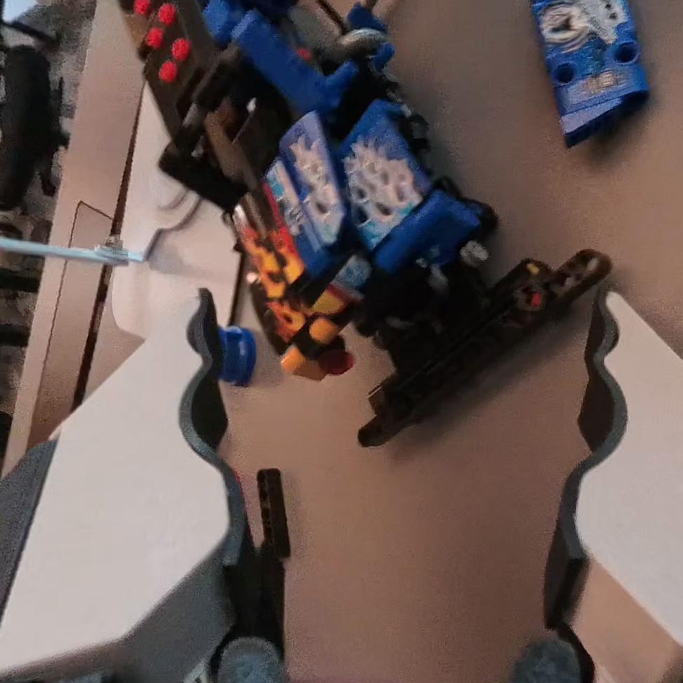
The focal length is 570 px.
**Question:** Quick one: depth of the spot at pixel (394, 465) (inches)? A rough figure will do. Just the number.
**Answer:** 8

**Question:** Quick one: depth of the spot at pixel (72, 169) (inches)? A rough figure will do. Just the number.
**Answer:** 21

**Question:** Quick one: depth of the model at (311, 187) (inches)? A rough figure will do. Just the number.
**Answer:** 6

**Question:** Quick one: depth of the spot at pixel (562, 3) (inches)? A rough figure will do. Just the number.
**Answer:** 6

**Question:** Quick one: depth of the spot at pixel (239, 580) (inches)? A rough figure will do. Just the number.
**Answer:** 3

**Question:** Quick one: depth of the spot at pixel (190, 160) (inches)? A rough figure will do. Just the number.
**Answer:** 7

